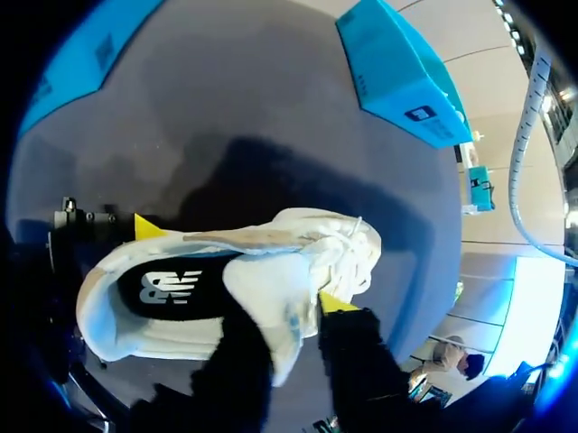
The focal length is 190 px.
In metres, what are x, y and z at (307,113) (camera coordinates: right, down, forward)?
(0.007, -0.146, 0.227)

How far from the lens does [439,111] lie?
0.240m

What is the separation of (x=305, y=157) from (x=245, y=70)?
0.482 ft

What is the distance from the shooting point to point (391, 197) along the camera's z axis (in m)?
0.314

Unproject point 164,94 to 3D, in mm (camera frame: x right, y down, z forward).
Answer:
(-155, -144, 136)

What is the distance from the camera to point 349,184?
0.860ft

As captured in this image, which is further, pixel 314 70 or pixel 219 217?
pixel 314 70

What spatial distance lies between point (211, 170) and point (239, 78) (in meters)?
0.128

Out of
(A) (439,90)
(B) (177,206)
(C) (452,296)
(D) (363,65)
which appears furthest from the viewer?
(C) (452,296)

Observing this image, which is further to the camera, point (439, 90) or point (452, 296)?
point (452, 296)

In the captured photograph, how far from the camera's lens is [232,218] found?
185 mm

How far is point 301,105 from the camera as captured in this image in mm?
222

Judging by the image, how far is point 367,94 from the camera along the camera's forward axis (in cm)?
25.8

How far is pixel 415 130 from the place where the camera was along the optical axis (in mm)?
346

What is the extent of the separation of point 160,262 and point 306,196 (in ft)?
0.564

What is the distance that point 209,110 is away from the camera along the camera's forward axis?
165mm

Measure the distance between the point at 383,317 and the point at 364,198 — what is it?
235 millimetres

